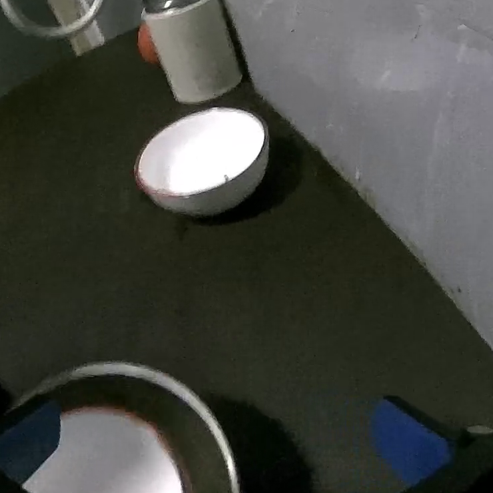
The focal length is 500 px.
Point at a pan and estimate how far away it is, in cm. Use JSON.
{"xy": [204, 419], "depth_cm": 17.7}
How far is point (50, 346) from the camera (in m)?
0.292
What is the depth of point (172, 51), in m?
0.378
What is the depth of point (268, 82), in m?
0.365
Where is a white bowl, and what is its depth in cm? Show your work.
Position in the image: (204, 162)
Opposite edges: (138, 186), (269, 143)
Size in the image = √((269 − 138)² + (186 − 143)²) = 138 px
Real size ≈ 8.5 cm
Depth = focal length × real size ÷ size in the image = 500 × 8.5 ÷ 138 = 30.8 cm
